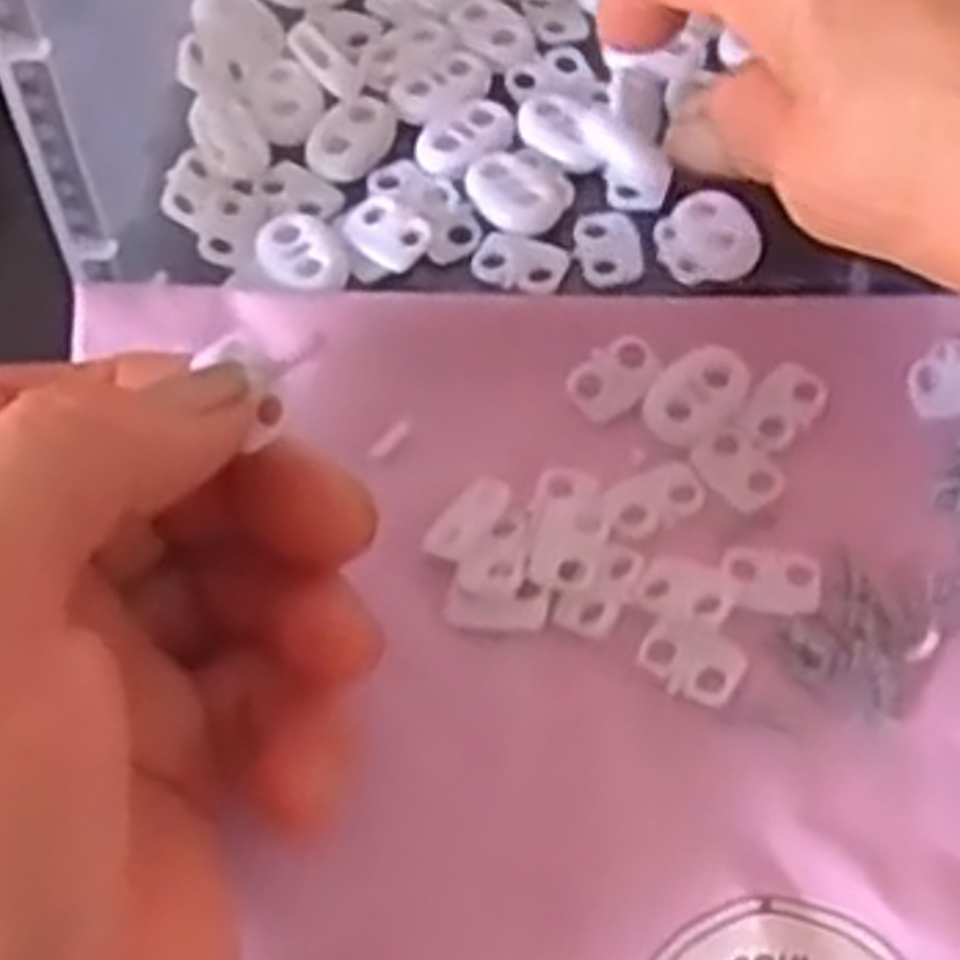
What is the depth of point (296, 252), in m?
0.337
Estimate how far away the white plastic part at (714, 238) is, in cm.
34.4
